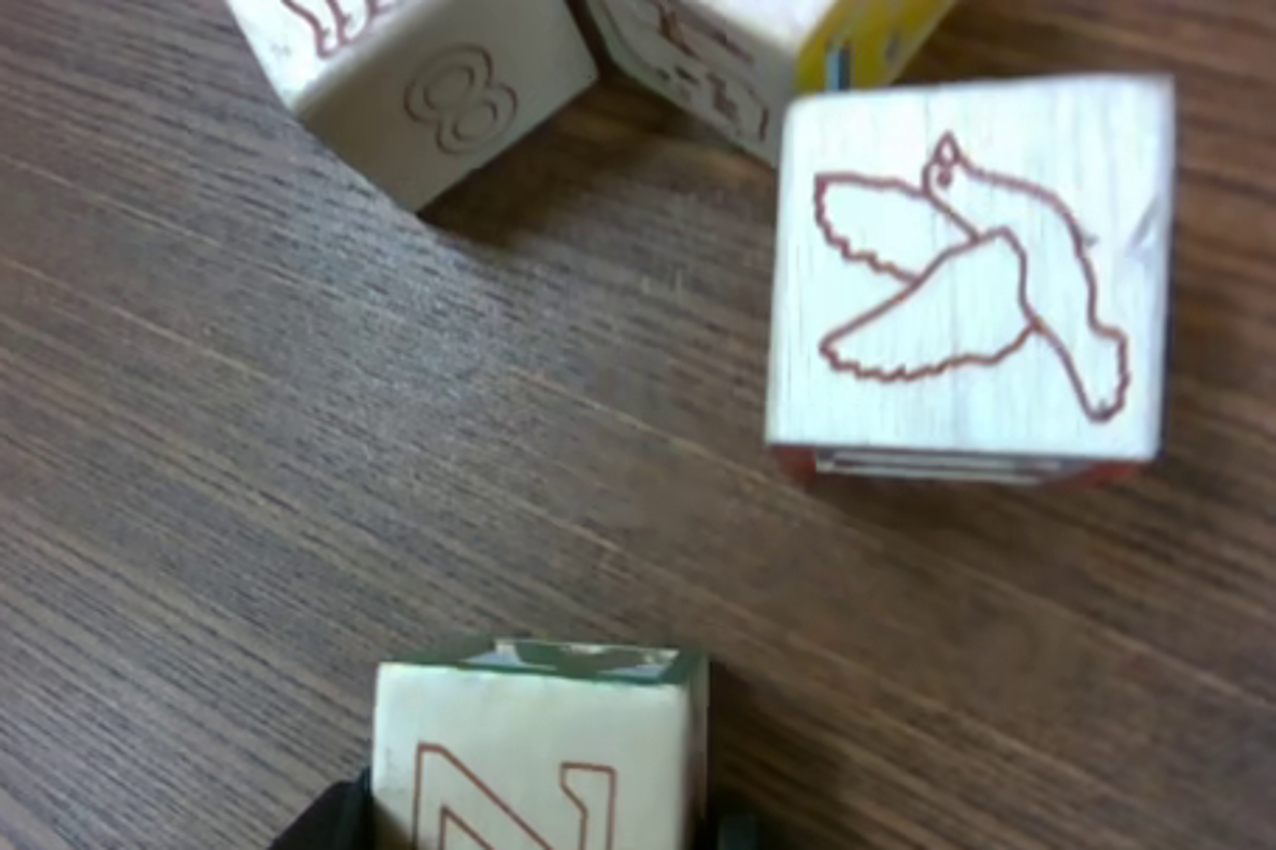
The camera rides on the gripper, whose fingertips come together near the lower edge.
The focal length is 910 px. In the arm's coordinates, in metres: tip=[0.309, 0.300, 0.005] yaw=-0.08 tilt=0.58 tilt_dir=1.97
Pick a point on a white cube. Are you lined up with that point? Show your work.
White cube: pixel (537, 736)
Where the gripper would land: (536, 825)
Offset right in the picture ≈ 0.003 m
Offset up in the picture ≈ 0.011 m
Picture right, in the arm's axes = (cos(yaw), sin(yaw)) = (cos(-0.08), sin(-0.08)) = (0.997, -0.080)
Picture up, in the arm's axes = (-sin(yaw), cos(yaw)) = (0.080, 0.997)
Move = offset right × picture right + offset up × picture up = 0.003 × (0.997, -0.080) + 0.011 × (0.080, 0.997) = (0.004, 0.011) m
Target = tip + move = (0.309, 0.300) + (0.004, 0.011) = (0.313, 0.311) m
Distance to move = √(0.004² + 0.011²) = 0.012 m
Lined up (within 0.02 m)? 0.012 < 0.02, so yes
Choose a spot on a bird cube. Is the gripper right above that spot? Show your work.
Bird cube: pixel (974, 203)
Where the gripper would land: (536, 825)
Offset right in the picture ≈ 0.041 m
Offset up in the picture ≈ 0.055 m
Picture right, in the arm's axes = (cos(yaw), sin(yaw)) = (cos(-0.08), sin(-0.08)) = (0.997, -0.080)
Picture up, in the arm's axes = (-sin(yaw), cos(yaw)) = (0.080, 0.997)
Move = offset right × picture right + offset up × picture up = 0.041 × (0.997, -0.080) + 0.055 × (0.080, 0.997) = (0.045, 0.052) m
Target = tip + move = (0.309, 0.300) + (0.045, 0.052) = (0.354, 0.352) m
Distance to move = √(0.045² + 0.052²) = 0.069 m
Lined up (within 0.02 m)? 0.069 ≥ 0.02, so no
